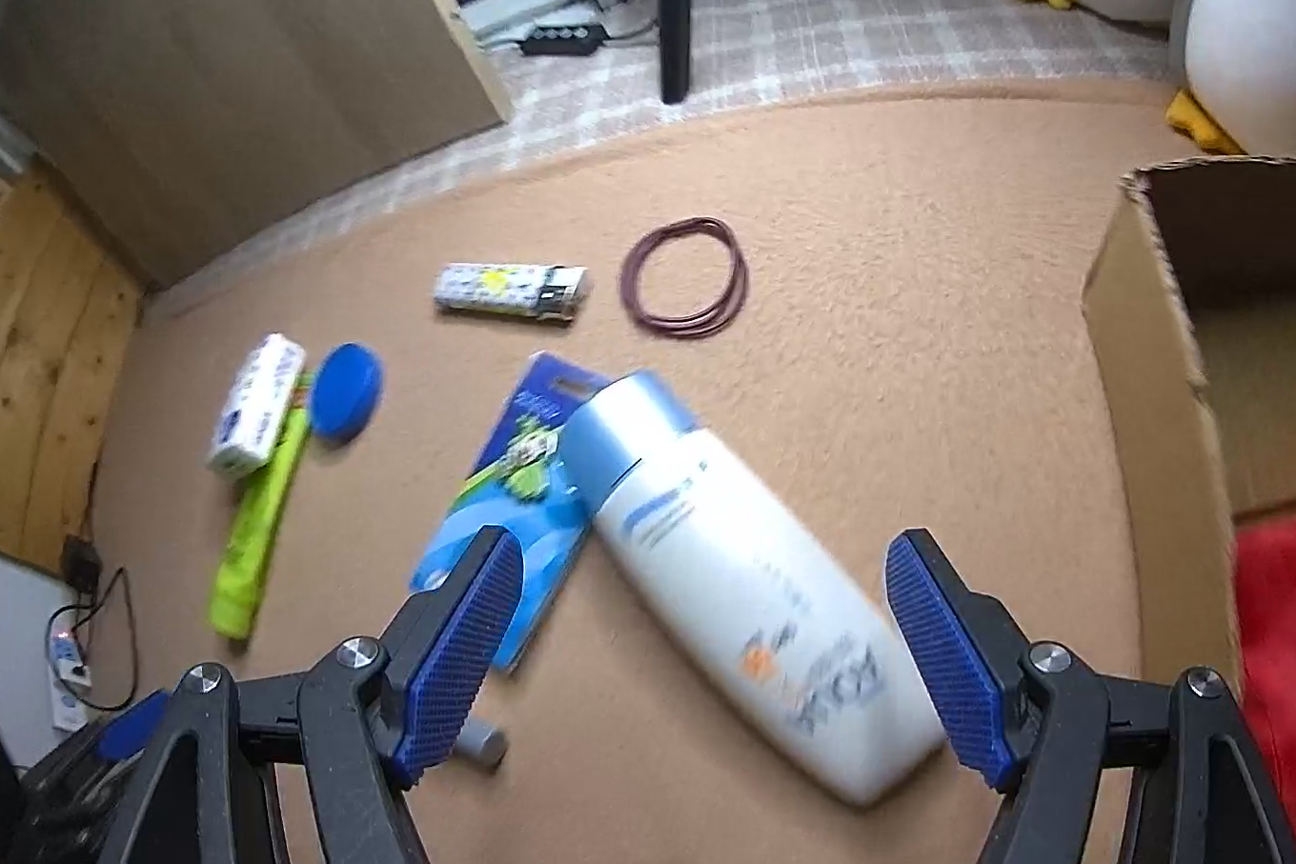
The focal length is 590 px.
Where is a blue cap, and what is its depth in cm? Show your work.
Pixel: (632, 417)
Edge pixels: (567, 476), (671, 390)
Span in pixels = √((671 − 567)² + (476 − 390)²) = 135 px
Physical span ≈ 4.3 cm
Distance from the camera = focal length × physical span ÷ span in pixels = 590 × 4.3 ÷ 135 = 18.8 cm
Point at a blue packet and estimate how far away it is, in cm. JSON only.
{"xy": [516, 486], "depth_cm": 20.6}
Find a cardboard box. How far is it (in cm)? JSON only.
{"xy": [1204, 306], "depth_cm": 15.0}
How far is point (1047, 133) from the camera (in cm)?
20.3
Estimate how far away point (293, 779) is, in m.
0.191
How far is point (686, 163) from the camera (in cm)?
25.4
